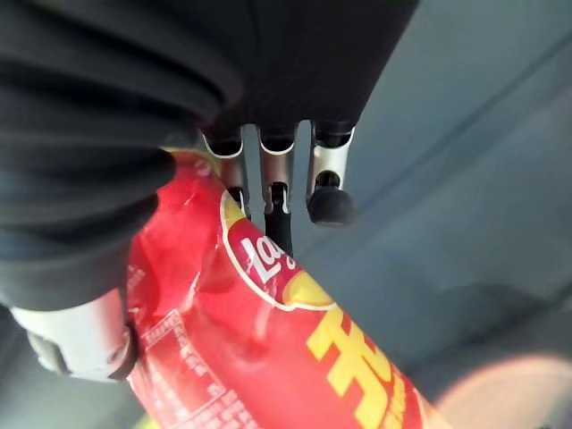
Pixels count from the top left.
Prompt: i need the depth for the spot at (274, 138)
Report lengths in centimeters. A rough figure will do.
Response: 12

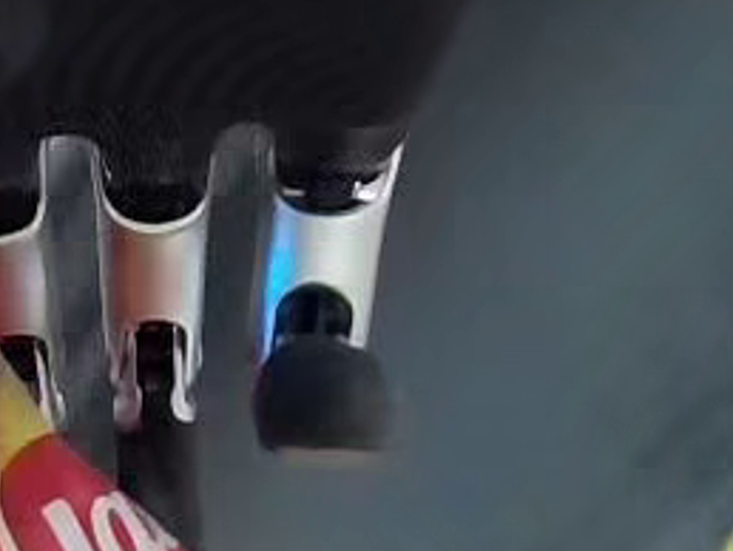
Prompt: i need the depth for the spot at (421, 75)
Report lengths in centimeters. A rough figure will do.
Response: 10

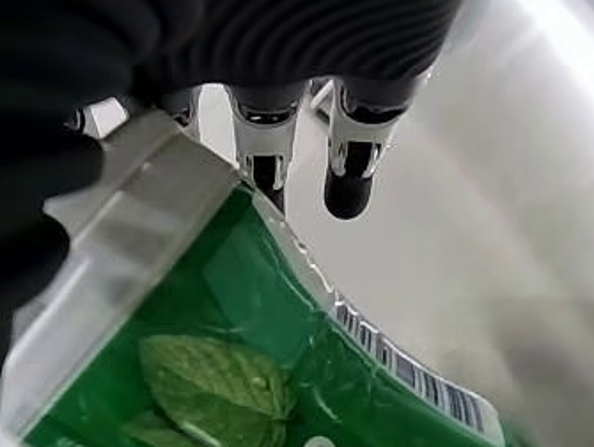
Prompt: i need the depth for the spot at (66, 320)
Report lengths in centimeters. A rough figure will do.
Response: 8

